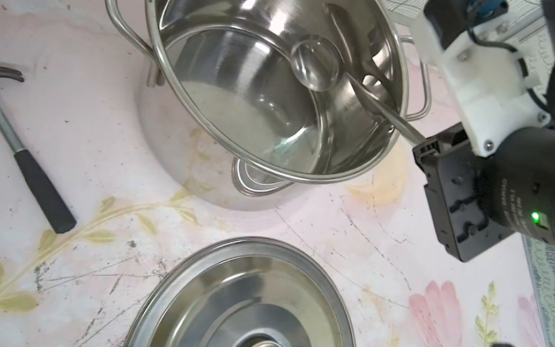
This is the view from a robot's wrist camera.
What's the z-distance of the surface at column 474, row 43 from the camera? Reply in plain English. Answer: The surface at column 474, row 43 is at a depth of 0.181 metres.
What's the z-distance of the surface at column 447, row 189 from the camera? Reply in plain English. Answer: The surface at column 447, row 189 is at a depth of 0.198 metres.
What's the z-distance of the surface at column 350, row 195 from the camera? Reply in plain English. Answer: The surface at column 350, row 195 is at a depth of 0.516 metres.
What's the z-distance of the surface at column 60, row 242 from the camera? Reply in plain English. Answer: The surface at column 60, row 242 is at a depth of 0.368 metres.
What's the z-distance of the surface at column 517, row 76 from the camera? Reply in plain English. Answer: The surface at column 517, row 76 is at a depth of 0.178 metres.
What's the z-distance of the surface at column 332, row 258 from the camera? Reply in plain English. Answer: The surface at column 332, row 258 is at a depth of 0.477 metres.
